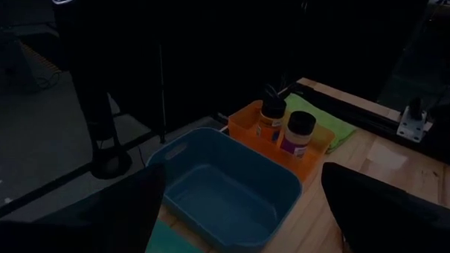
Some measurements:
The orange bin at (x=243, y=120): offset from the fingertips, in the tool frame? Right by 2.9 centimeters, down by 9.6 centimeters and forward by 40.4 centimeters
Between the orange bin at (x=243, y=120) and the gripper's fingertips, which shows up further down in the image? The gripper's fingertips
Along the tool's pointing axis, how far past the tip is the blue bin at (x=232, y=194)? 25.9 centimeters
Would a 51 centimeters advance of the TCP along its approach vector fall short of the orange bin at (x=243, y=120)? No
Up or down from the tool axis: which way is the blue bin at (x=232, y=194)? Down
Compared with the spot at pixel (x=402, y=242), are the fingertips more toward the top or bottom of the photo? Top
